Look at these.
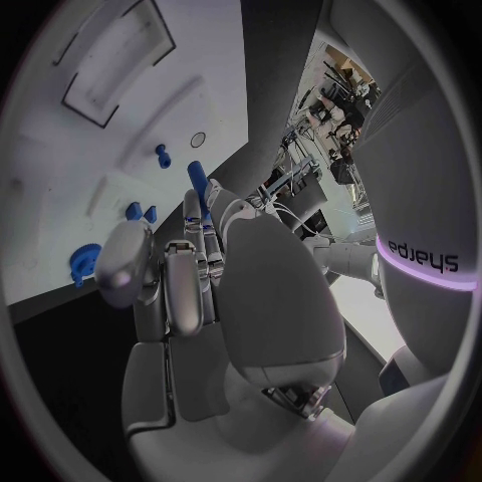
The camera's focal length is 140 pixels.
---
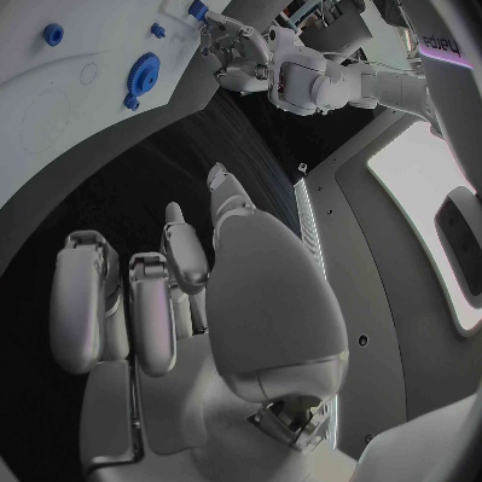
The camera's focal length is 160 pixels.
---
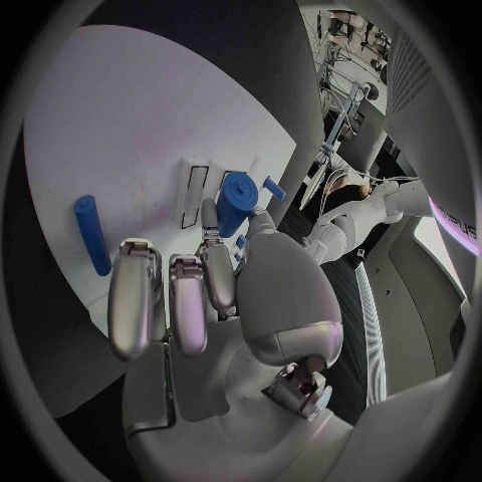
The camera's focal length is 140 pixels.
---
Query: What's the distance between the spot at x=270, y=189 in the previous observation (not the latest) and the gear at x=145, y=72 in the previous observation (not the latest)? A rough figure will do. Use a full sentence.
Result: The real-world distance between the spot at x=270, y=189 in the previous observation (not the latest) and the gear at x=145, y=72 in the previous observation (not the latest) is approximately 1888mm.
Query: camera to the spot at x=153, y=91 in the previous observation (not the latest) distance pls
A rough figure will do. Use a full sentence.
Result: As far as I can tell, the spot at x=153, y=91 in the previous observation (not the latest) is 233mm from the camera.
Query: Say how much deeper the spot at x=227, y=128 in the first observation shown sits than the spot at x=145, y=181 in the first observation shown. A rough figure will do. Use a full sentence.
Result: Taking the spot at x=145, y=181 in the first observation shown as the reference, the spot at x=227, y=128 in the first observation shown is farther away by 32mm.
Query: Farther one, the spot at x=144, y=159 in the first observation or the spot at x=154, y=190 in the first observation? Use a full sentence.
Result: For the spot at x=144, y=159 in the first observation versus the spot at x=154, y=190 in the first observation, the deeper object is the spot at x=154, y=190 in the first observation.
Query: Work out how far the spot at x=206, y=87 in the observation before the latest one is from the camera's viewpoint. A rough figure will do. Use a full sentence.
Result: The range from the camera to the spot at x=206, y=87 in the observation before the latest one is 489mm.
